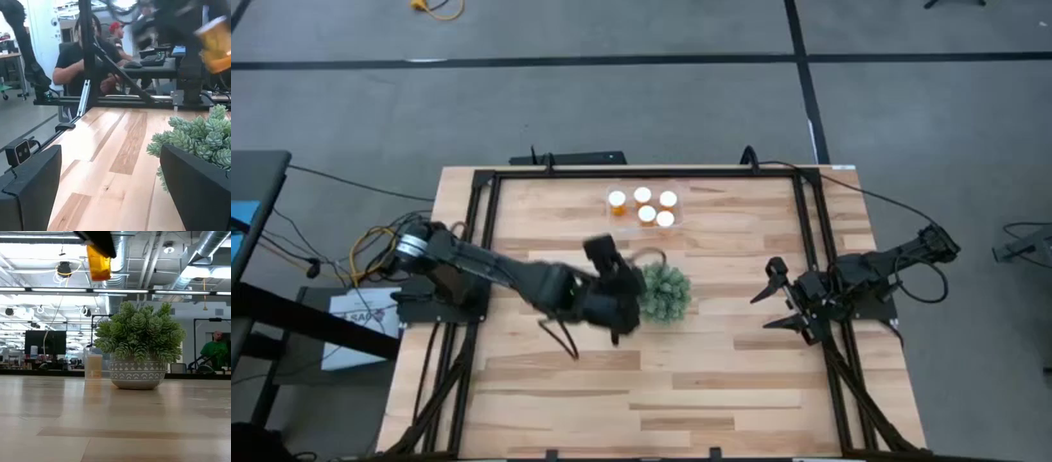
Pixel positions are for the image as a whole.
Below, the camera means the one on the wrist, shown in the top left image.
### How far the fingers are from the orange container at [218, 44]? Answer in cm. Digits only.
26.3

